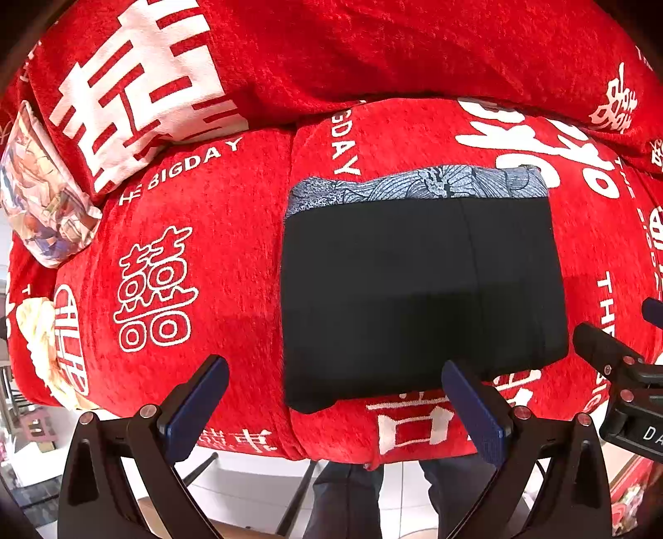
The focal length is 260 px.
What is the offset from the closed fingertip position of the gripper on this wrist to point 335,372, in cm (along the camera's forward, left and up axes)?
(5.9, -0.2, -3.7)

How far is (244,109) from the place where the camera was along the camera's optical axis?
296 millimetres

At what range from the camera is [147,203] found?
13.25 inches

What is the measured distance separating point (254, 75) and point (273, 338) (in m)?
0.34

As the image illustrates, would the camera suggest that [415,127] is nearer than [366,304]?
No

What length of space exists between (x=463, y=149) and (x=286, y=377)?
0.34m

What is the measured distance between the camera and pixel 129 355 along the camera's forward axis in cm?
28.5

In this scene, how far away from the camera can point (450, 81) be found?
0.25m

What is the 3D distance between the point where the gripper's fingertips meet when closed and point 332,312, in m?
0.07

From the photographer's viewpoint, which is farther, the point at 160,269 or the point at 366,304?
the point at 160,269

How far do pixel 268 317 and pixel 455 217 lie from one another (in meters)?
0.23

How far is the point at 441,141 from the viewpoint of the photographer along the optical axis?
285 mm

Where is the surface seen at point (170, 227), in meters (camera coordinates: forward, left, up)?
(0.317, 0.243, 0.079)

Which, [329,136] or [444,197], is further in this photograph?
[329,136]

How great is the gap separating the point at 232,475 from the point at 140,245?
36.40 inches

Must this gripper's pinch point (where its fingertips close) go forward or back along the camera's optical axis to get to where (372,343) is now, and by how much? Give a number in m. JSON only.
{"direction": "forward", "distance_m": 0.058}

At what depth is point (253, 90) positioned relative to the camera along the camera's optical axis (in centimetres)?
25.9

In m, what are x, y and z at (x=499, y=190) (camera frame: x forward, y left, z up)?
(0.185, -0.152, 0.082)

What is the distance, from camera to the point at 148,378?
0.28 meters

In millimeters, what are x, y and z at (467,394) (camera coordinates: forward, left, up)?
(83, -53, -45)

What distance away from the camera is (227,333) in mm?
283

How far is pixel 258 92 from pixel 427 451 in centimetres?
50.6

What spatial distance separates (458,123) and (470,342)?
30.7 centimetres

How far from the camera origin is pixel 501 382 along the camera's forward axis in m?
0.22

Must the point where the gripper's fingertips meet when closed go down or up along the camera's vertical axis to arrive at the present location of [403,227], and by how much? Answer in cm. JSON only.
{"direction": "up", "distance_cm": 7.8}
